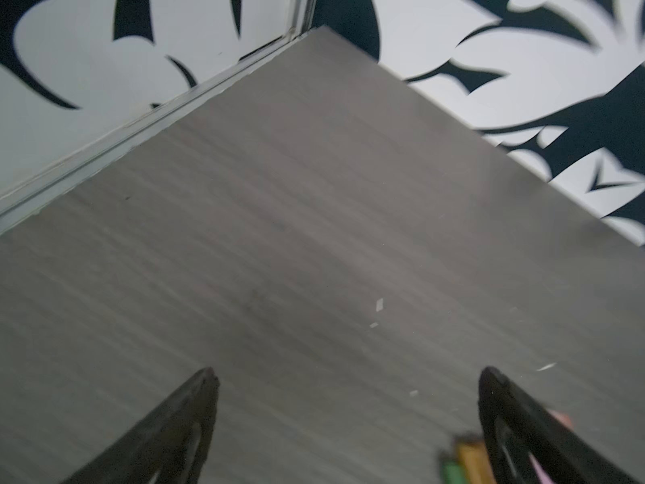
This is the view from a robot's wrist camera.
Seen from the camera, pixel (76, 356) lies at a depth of 7 inches.
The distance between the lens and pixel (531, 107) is 17 inches.
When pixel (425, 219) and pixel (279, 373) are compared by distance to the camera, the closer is pixel (279, 373).
